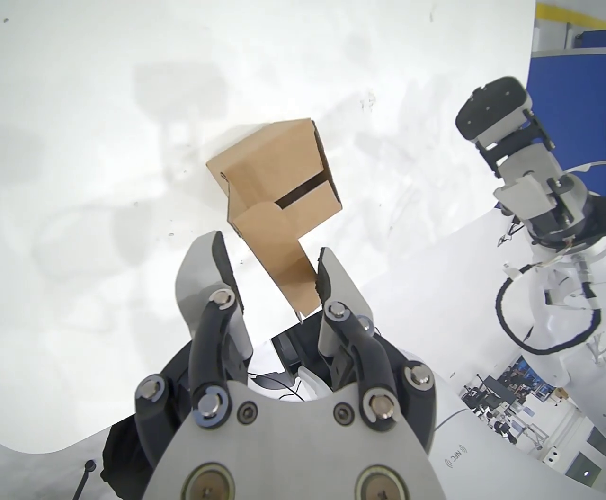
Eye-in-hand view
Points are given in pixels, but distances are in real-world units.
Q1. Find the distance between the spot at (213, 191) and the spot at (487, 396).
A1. It's about 6888 mm.

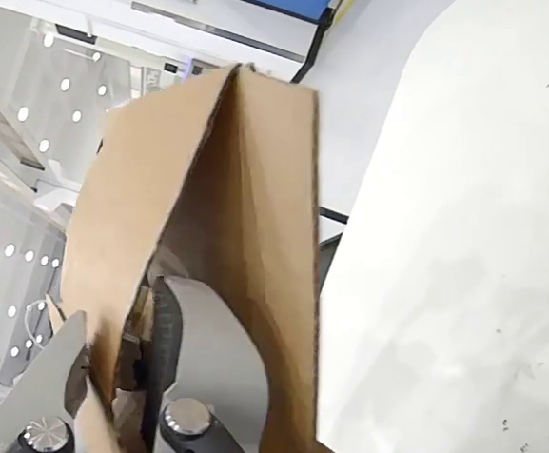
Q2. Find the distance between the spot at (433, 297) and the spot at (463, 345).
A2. It's about 68 mm.

